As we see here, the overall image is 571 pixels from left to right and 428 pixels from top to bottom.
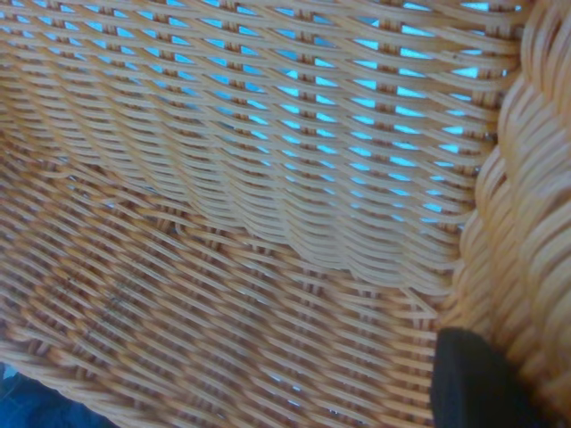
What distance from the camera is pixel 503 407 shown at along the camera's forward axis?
90 mm

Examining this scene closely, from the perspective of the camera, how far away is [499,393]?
0.094 meters

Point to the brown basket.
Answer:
(224, 224)
